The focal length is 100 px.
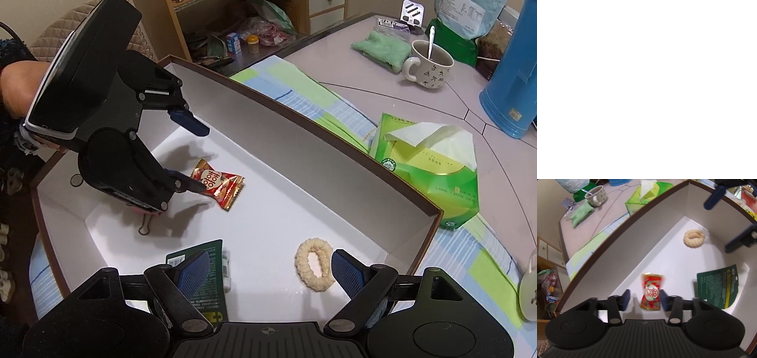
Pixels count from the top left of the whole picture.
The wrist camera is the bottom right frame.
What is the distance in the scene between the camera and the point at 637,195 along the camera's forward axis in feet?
0.693

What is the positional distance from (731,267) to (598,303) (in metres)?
0.229

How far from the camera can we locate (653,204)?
0.132 meters

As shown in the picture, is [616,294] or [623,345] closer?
[623,345]

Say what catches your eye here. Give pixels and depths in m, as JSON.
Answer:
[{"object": "container", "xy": [655, 219], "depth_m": 0.158}, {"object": "dark green card", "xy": [718, 286], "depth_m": 0.154}, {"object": "red snack packet", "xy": [652, 291], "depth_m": 0.182}]

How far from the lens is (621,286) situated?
0.214 metres

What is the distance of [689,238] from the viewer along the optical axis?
0.690ft

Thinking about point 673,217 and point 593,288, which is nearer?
point 593,288

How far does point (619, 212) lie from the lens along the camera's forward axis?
0.304 metres

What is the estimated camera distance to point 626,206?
0.234 meters

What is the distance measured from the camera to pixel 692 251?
0.212m

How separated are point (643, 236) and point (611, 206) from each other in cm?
26.9

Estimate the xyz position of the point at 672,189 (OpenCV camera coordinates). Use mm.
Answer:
(47, -133, 136)

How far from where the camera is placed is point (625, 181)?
1.250ft

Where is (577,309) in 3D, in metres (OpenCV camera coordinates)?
(-0.058, 0.036, 0.068)

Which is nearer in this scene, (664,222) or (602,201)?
(664,222)

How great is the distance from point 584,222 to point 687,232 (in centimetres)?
36.9

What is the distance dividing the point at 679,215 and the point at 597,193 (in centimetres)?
31.7
